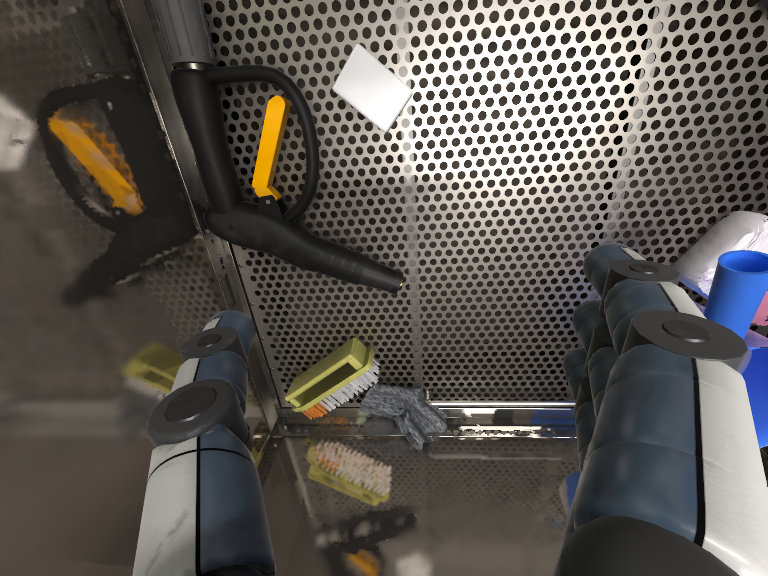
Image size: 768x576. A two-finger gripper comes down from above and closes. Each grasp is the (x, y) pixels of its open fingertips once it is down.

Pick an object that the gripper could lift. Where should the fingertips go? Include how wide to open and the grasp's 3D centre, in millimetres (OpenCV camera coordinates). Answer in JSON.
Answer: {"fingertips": [[355, 122], [394, 57]], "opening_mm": 66, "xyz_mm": [-9, -190, 309]}

